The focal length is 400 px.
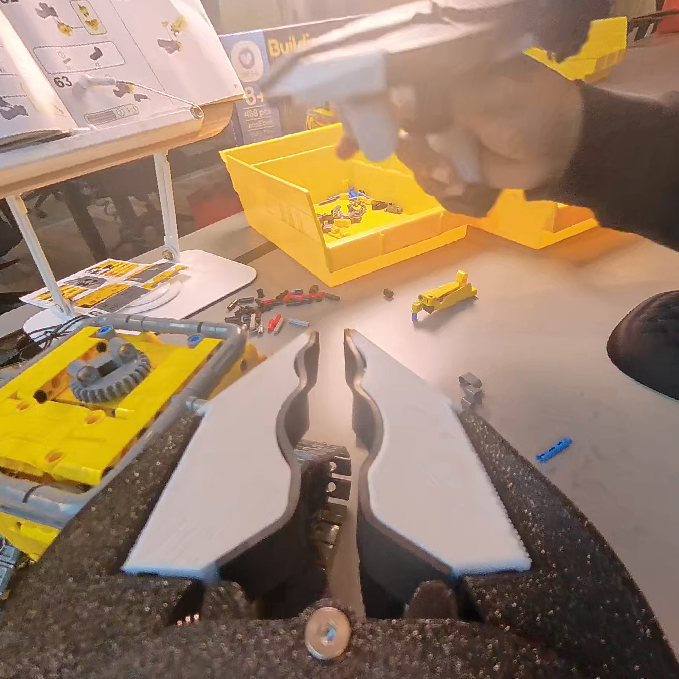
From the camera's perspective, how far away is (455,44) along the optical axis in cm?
21.6

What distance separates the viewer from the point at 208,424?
0.298 feet

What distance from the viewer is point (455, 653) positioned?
1.83 inches

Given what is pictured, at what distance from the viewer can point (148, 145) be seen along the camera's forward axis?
1.284 ft

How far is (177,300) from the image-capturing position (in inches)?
17.72

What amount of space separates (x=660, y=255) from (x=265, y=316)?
39.5 cm

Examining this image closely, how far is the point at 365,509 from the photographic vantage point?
0.072m

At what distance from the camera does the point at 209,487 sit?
74mm

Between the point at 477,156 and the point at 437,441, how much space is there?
9.69 inches

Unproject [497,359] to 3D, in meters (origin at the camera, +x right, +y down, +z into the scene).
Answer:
(0.122, 0.018, 0.312)

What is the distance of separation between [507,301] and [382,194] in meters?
0.321

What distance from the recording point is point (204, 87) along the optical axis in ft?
1.406

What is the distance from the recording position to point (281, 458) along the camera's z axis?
0.266 ft

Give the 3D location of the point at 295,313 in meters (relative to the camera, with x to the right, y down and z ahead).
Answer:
(-0.043, -0.022, 0.405)

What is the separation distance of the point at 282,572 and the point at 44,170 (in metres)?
0.374

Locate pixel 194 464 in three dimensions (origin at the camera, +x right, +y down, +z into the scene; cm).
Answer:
(-2.9, 2.6, 8.0)

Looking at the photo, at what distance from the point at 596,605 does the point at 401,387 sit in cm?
6.0

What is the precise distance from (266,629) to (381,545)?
2.6 centimetres
